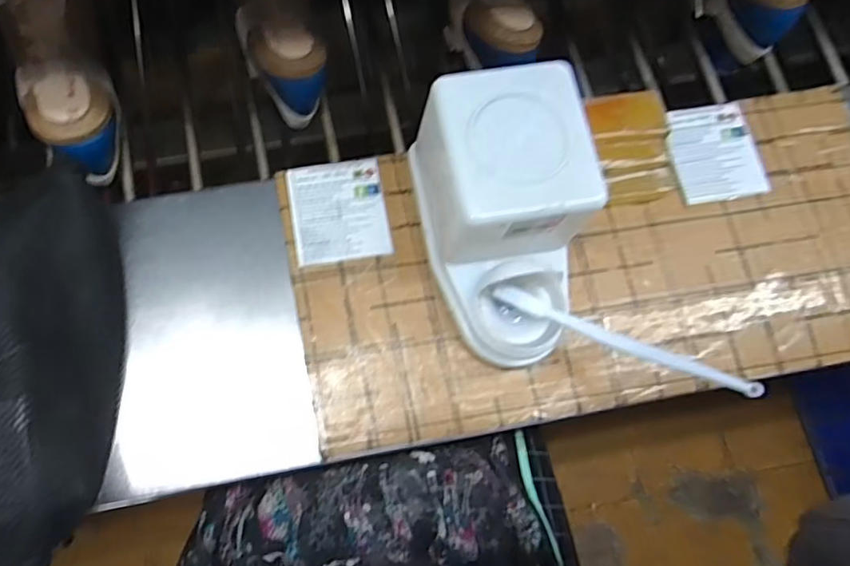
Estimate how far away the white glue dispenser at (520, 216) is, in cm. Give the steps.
Edges: (475, 71), (537, 363)
Physical size across the view ~ 21.2 cm
Size in pixels = sqrt((537 - 475)**2 + (363 - 71)**2) = 299 px
Focal length ~ 560 px
Depth = focal length * physical size / size in pixels = 560 * 21.2 / 299 = 39.7 cm
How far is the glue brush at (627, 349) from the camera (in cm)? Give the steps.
Edges: (490, 290), (763, 397)
Physical size across the view ~ 20.0 cm
Size in pixels = sqrt((763 - 490)**2 + (397 - 290)**2) = 293 px
Depth = focal length * physical size / size in pixels = 560 * 20.0 / 293 = 38.2 cm
